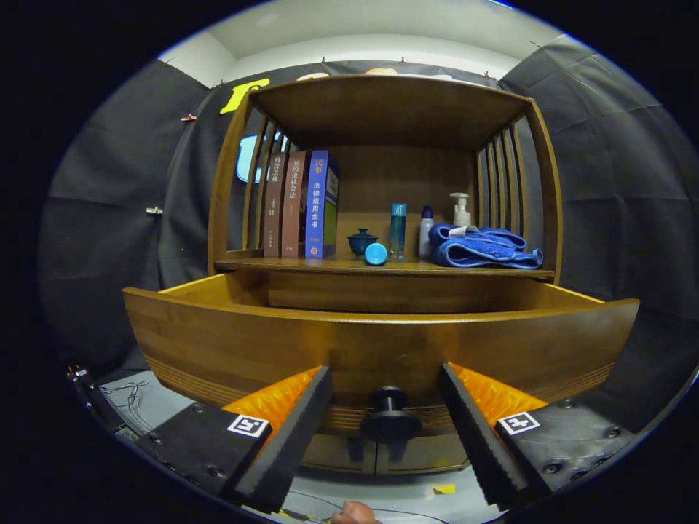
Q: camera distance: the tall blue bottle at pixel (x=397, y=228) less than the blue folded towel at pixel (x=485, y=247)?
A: Nope.
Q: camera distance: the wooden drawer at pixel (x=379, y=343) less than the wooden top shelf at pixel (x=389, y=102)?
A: Yep.
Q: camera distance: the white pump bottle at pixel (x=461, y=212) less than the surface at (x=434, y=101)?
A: Nope.
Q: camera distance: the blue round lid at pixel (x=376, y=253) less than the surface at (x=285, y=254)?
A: Yep.
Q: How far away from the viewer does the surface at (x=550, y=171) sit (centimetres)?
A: Estimated at 24.3 centimetres.
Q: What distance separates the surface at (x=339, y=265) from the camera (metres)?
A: 0.346 metres.
